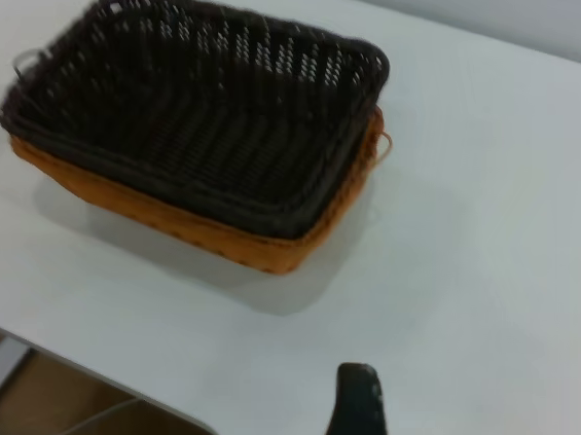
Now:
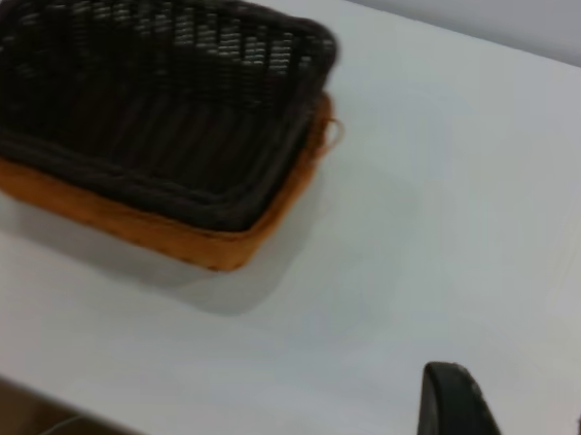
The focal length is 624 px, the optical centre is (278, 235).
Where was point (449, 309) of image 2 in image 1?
[492, 315]
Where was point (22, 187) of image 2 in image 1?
[94, 194]
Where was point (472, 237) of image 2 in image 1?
[516, 246]
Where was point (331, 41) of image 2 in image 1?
[380, 60]
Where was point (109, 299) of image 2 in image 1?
[171, 298]
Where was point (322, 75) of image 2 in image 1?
[373, 94]
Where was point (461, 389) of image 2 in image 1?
on the gripper
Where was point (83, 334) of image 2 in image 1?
[148, 330]
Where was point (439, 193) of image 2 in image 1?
[484, 203]
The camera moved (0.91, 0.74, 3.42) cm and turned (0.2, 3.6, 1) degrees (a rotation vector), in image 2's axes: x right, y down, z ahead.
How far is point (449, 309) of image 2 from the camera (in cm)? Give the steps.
Match in image 1: (492, 315)
Lens distortion: small
With the camera's turn undone = (492, 315) rotated by (-0.2, -3.6, -1) degrees = (450, 312)
Disparity in y = 312 - 309 = 3 px, too small to triangulate
Depth: about 52.1 cm
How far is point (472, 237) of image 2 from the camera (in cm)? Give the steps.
Match in image 1: (516, 246)
Lens distortion: small
With the camera's turn undone = (516, 246) rotated by (-0.2, -3.6, -1) degrees = (472, 244)
Disparity in y = 244 - 237 = 7 px, too small to triangulate
Depth: about 56.0 cm
